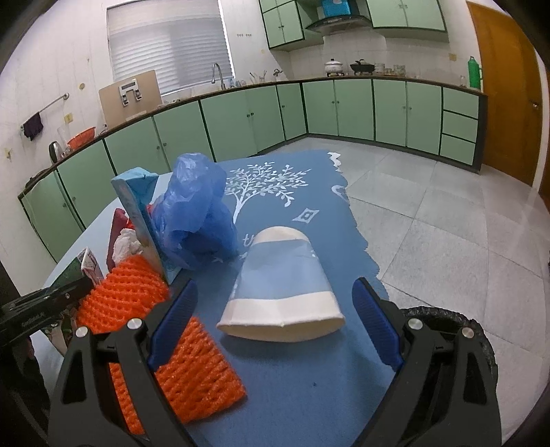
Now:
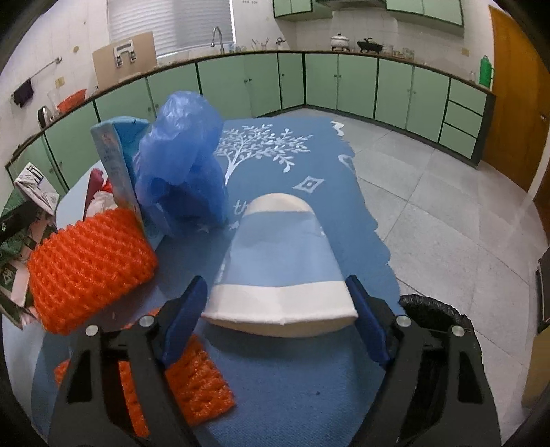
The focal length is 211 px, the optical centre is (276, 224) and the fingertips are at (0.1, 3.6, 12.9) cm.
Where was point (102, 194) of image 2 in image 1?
[128, 231]
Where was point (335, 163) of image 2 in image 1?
[329, 194]
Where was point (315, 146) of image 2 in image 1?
[313, 179]
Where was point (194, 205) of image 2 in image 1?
[209, 243]
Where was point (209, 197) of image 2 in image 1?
[221, 236]
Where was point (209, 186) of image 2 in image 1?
[221, 228]
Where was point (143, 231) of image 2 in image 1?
[161, 267]
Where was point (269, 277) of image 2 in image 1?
[271, 291]
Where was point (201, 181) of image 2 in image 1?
[214, 225]
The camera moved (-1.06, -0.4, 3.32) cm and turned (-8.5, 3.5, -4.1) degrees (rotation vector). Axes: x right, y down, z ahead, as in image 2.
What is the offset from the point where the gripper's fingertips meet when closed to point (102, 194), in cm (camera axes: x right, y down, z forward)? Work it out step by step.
Match in image 1: (128, 231)
Lens distortion: too large to triangulate
Depth by eye ≈ 15.0 cm
Right of the camera ≈ -16.6 cm
Down from the camera ≈ -2.9 cm
Offset = (right, down, depth) − fingertips = (-16.6, -2.9, 15.0) − (0.1, 3.6, 12.9) = (-16.7, -6.5, 2.1) cm
Between the fingers? no
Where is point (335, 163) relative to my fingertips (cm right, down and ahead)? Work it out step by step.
Match in image 1: (329, 194)
Lens distortion: too large to triangulate
Depth by eye ≈ 22.8 cm
Right of the camera ≈ 6.8 cm
Down from the camera ≈ -7.0 cm
Offset = (right, down, depth) − fingertips = (6.8, -7.0, 22.8) − (0.1, 3.6, 12.9) = (6.7, -10.6, 9.9) cm
Between the fingers? no
